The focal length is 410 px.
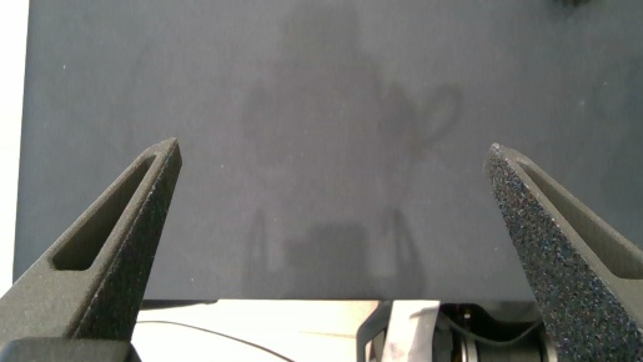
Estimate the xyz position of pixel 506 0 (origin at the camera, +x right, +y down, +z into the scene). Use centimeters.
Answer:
(14.4, -14.1, 31.7)

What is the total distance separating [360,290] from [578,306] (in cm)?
22.9

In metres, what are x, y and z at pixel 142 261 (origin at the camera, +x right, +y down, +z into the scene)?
(-0.042, 0.019, 0.093)

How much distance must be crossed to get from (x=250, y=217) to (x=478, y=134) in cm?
18.6

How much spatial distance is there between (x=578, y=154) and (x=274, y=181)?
0.754 feet

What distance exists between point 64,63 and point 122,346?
34.2cm

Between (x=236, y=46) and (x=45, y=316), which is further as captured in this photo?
(x=236, y=46)

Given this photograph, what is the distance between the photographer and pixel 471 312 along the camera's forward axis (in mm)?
839

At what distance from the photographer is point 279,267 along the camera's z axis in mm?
310

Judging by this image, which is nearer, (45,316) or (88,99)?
(45,316)

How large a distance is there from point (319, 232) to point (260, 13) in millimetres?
183

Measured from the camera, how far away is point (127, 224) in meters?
0.087

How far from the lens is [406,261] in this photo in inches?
12.15

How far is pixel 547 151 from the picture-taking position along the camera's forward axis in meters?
0.311

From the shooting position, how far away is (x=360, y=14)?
0.320 meters

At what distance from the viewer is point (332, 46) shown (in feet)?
1.048

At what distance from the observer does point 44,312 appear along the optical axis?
0.220 ft

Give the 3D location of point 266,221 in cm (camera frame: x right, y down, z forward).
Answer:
(-4.3, 3.1, 31.3)

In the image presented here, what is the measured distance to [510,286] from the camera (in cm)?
30.6

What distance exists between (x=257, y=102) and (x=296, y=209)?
89 millimetres

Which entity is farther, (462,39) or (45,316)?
(462,39)
